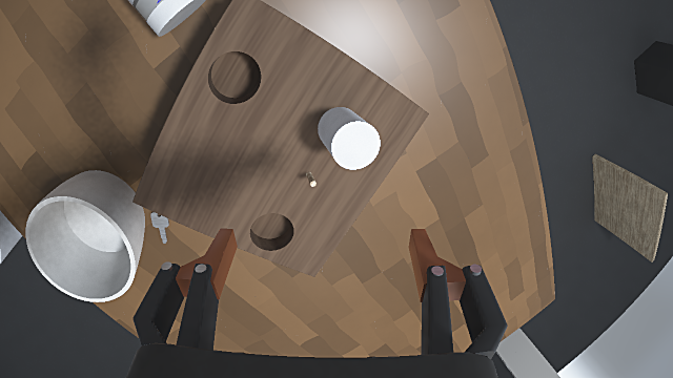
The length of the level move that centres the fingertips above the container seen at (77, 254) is 211mm.
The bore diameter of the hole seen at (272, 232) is 37mm.
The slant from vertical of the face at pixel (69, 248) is 8 deg.
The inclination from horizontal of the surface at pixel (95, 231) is 0 deg.
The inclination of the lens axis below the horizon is 61 deg.
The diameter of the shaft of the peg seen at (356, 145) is 33mm.
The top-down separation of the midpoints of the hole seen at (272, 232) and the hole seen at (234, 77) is 130mm.
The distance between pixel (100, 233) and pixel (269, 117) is 239mm.
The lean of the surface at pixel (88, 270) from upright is 6 deg.
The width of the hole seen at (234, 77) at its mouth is 38mm.
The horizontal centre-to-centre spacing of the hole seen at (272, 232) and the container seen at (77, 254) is 181mm.
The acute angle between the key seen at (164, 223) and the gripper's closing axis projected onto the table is 85 deg.
